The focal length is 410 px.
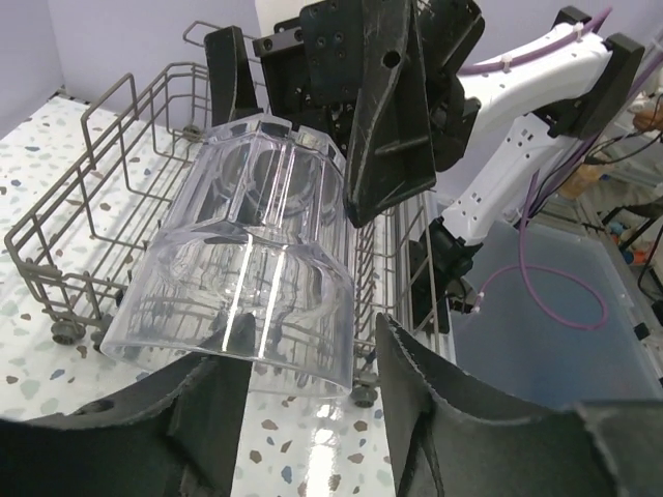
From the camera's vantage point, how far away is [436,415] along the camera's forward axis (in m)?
0.065

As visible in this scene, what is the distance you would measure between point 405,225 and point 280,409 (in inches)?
17.80

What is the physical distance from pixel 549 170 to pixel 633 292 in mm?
367

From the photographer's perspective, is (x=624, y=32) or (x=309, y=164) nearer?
(x=309, y=164)

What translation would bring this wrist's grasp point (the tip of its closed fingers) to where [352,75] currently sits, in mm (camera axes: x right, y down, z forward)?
(16, -116, 60)

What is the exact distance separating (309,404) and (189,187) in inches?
17.70

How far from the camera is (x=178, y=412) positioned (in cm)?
7.2

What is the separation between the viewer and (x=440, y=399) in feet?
0.239

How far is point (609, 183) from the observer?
1.430 metres

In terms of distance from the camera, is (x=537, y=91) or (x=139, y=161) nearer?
(x=537, y=91)

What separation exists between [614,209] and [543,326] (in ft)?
4.448

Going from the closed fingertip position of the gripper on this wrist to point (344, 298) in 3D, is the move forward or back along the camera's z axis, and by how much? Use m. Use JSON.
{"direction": "back", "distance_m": 0.018}

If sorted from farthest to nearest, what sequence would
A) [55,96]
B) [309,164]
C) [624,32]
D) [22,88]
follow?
[55,96] → [22,88] → [624,32] → [309,164]

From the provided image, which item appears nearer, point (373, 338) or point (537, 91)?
point (537, 91)

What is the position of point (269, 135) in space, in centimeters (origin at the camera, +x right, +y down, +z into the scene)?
(-2.4, -4.1, 14.1)

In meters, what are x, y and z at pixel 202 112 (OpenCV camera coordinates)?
(-0.282, -0.291, 0.837)

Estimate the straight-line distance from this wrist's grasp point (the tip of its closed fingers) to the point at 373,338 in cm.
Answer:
49.6

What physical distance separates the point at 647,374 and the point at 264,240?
899 millimetres

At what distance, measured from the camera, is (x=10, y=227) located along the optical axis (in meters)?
0.570

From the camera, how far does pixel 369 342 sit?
60.0 cm

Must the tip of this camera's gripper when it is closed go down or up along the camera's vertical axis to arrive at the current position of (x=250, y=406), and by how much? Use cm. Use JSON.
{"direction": "down", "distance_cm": 16.9}

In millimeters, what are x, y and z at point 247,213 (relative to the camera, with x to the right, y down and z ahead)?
(-28, -12, 124)

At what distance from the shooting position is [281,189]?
131 mm

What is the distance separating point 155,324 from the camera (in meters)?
0.110

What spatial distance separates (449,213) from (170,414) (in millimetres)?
583

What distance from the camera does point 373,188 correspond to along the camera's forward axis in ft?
0.540

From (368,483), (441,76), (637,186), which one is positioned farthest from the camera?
(637,186)
